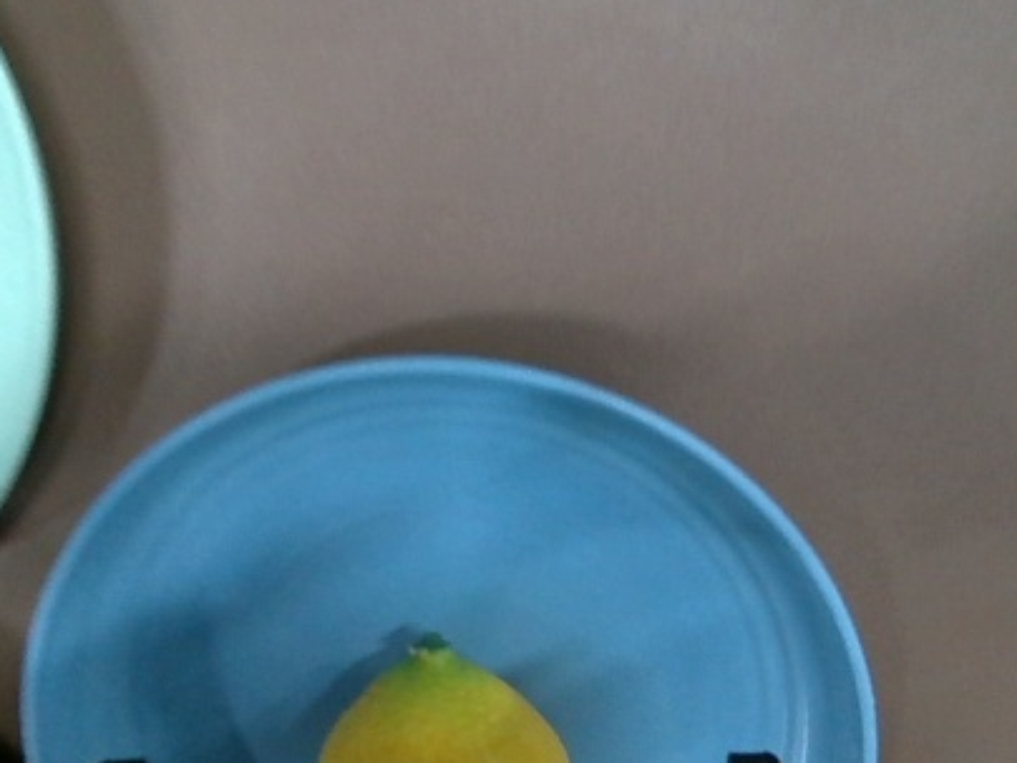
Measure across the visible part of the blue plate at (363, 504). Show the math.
Actual size ≈ 19.2 cm
Opposite edges: (26, 682), (869, 688)
Size in pixels = √((869 − 26)² + (688 − 682)²) = 843 px
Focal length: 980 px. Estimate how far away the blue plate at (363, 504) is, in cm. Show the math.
Depth = focal length × actual size ÷ size in pixels = 980 × 19.2 ÷ 843 = 22.3 cm
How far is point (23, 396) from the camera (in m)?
0.209
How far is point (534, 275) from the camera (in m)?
0.217
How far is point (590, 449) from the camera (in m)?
0.212
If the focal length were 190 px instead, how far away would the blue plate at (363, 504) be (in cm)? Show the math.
Depth = focal length × actual size ÷ size in pixels = 190 × 19.2 ÷ 843 = 4.3 cm
